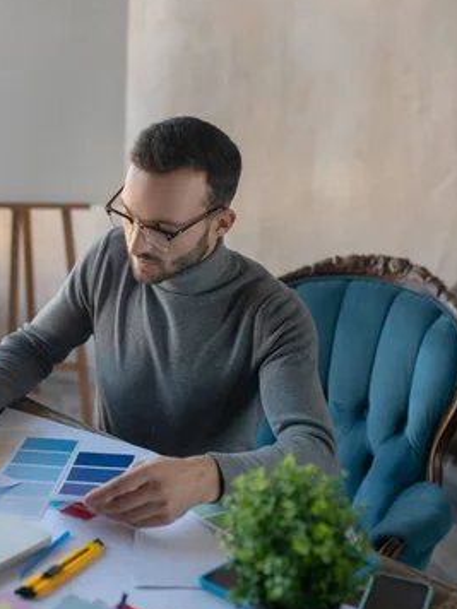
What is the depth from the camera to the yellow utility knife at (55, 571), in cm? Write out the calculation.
Edge pixels: (19, 597), (103, 544)
Physical size across the line of sight ≈ 12.2 cm
Size in pixels = √((103 - 19)² + (597 - 544)²) = 99 px
Focal length ≈ 920 px
Depth = focal length · physical size / size in pixels = 920 · 12.2 / 99 = 113.4 cm
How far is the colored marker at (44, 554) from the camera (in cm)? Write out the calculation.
Edge pixels: (17, 576), (69, 530)
Physical size across the line of sight ≈ 8.8 cm
Size in pixels = √((69 - 17)² + (576 - 530)²) = 69 px
Depth = focal length · physical size / size in pixels = 920 · 8.8 / 69 = 117.3 cm
